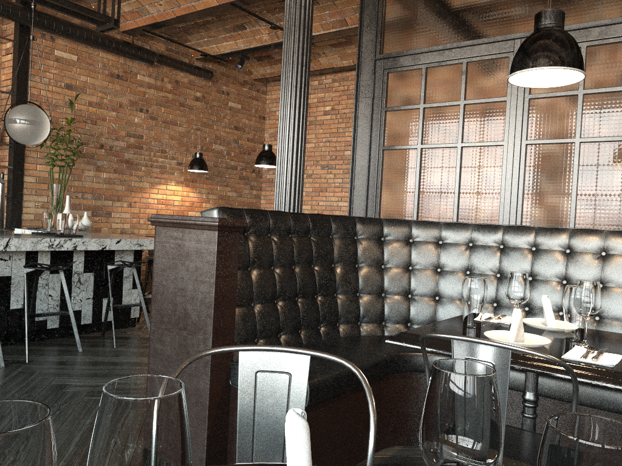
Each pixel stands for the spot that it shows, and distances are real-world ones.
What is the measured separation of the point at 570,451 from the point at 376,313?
276 cm

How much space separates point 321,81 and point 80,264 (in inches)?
204

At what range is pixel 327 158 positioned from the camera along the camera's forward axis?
28.1 ft

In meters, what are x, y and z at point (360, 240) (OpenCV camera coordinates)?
(0.31, 0.05, 3.32)

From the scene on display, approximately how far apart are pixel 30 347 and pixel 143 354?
0.93m

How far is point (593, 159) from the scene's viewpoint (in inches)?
131

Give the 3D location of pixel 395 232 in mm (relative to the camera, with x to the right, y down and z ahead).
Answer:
(527, -6, 3373)

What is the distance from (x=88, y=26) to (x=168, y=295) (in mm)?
5421

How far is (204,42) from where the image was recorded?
7.61 meters

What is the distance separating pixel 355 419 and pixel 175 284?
1062 millimetres

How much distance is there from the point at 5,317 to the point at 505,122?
13.6 ft

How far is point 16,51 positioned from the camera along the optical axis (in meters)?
6.01

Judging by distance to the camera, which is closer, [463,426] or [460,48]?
[463,426]

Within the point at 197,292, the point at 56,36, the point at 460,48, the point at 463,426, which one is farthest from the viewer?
the point at 56,36

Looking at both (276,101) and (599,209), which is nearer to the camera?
(599,209)

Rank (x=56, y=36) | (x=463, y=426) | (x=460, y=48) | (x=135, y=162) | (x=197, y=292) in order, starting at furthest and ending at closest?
1. (x=135, y=162)
2. (x=56, y=36)
3. (x=460, y=48)
4. (x=197, y=292)
5. (x=463, y=426)

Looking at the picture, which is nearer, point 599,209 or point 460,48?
point 599,209

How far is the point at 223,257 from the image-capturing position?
93.6 inches

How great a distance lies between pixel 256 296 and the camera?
2654 mm

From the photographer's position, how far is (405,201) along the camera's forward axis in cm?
409

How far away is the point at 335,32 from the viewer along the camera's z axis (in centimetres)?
656

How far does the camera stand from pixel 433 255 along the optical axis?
3.34 meters

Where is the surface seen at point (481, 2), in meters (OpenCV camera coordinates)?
(1.19, -1.62, 3.77)
